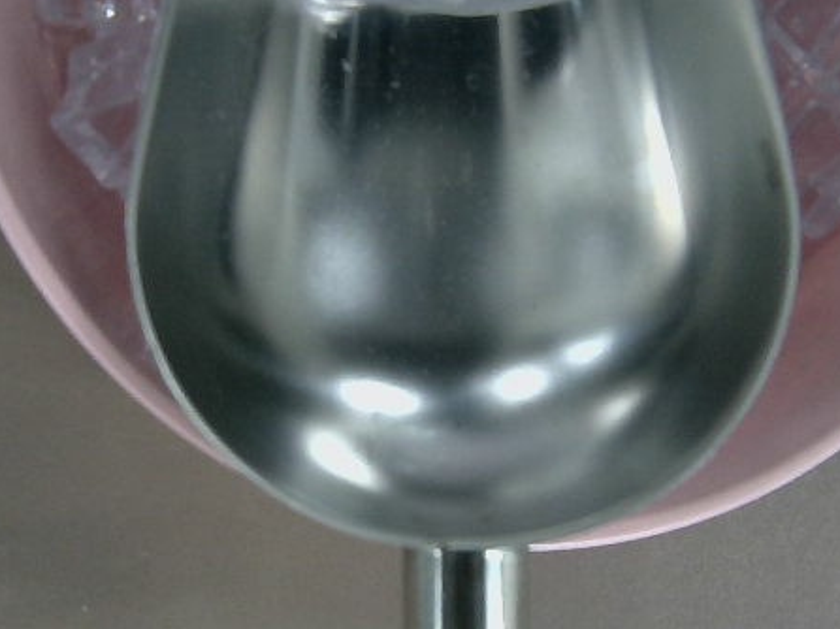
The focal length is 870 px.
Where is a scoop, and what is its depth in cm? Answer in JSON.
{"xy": [464, 223], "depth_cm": 14.1}
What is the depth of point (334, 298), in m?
0.138
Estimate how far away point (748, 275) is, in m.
0.131
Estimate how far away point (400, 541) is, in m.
0.119
